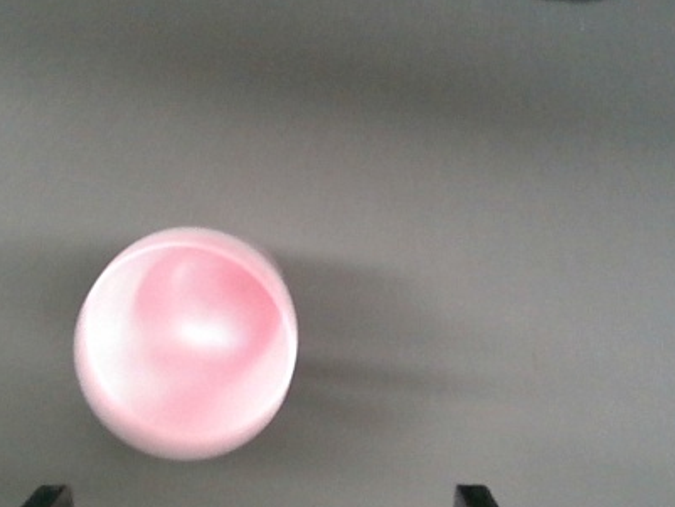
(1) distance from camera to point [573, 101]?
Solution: 30.3 cm
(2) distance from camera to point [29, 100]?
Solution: 29.7 cm
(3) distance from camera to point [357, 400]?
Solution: 31.4 cm
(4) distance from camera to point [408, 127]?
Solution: 30.2 cm
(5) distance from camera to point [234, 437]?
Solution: 22.4 cm
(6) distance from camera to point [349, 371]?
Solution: 31.3 cm
